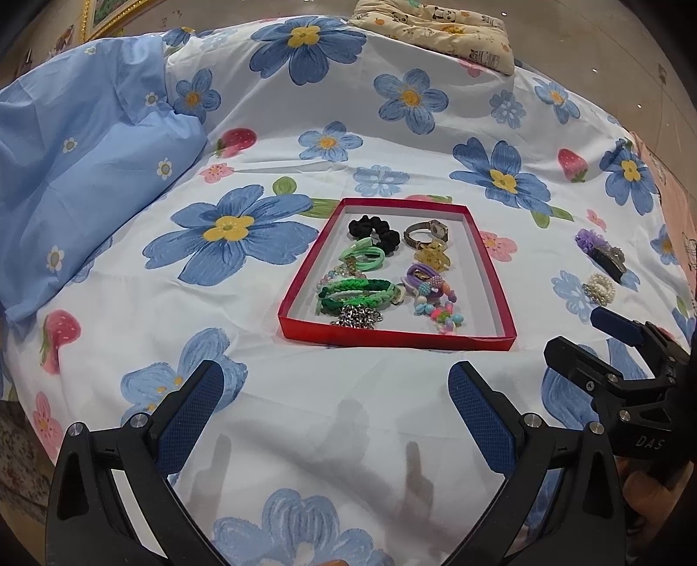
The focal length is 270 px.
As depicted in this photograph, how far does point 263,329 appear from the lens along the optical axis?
247 millimetres

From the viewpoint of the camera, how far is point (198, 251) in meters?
0.35

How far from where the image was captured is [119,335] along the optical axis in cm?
22.2

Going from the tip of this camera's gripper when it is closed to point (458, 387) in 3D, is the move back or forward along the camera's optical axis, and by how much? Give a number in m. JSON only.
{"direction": "back", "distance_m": 0.033}

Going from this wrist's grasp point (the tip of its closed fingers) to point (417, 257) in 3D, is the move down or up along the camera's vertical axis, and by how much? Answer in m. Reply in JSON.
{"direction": "up", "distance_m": 0.071}

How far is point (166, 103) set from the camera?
523mm

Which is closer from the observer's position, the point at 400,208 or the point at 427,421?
the point at 427,421

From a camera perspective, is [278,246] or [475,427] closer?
[475,427]

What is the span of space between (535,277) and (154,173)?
716mm

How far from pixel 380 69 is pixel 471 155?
302mm

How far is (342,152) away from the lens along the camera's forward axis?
0.54 metres

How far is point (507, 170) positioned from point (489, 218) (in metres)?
0.27

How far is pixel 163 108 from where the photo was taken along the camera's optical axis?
1.692 feet

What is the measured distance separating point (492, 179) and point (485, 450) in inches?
24.88

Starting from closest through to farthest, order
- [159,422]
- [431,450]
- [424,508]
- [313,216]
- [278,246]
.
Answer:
[159,422] → [424,508] → [431,450] → [278,246] → [313,216]

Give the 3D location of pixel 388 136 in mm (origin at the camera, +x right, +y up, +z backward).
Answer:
(122, 349, -547)

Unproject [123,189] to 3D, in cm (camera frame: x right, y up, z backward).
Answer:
(-42.3, 19.3, -38.4)

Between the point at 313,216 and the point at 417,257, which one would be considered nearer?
the point at 417,257

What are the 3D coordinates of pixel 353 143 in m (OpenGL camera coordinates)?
(0.040, 0.326, -0.547)

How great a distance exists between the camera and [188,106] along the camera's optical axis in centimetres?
53.3

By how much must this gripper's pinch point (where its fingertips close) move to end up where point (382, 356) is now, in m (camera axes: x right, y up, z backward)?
(0.033, -0.014, -0.052)

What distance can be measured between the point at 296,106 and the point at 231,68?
216 mm

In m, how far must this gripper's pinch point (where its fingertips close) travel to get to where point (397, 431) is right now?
0.06

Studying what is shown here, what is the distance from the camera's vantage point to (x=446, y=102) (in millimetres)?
491

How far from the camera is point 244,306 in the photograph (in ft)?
0.87

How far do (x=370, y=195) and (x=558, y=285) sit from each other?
0.37 meters

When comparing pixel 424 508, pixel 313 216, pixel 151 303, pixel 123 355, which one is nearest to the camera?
pixel 424 508
